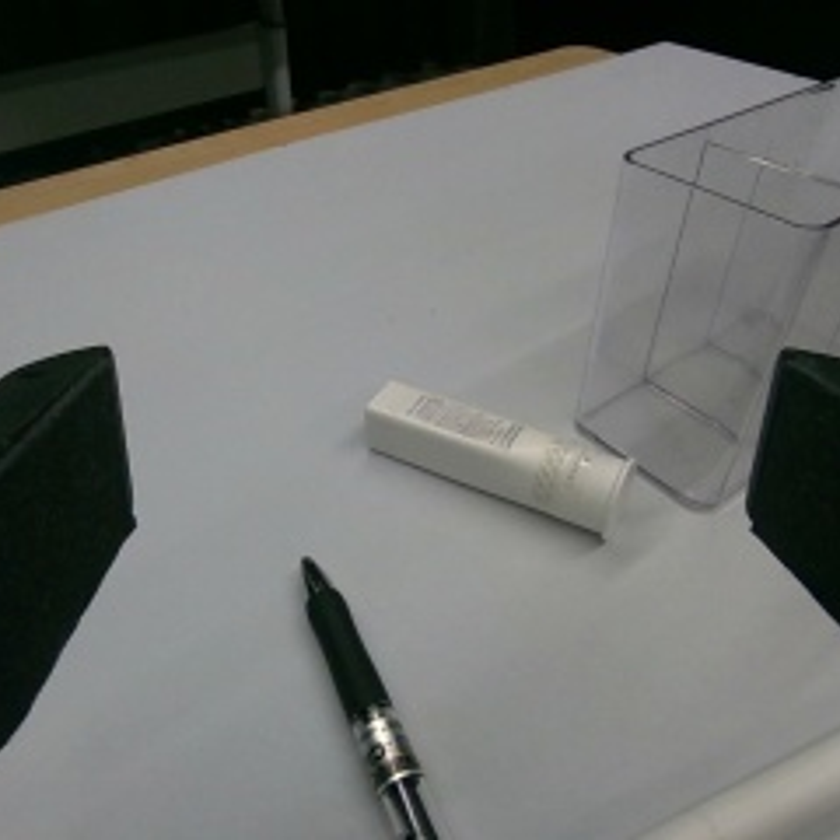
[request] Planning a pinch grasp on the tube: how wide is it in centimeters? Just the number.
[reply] 2.4
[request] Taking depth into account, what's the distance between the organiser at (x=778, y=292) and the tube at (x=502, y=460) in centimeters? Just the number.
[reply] 9.1
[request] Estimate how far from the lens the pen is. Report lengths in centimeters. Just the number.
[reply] 18.9
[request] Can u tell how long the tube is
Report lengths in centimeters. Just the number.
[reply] 8.8
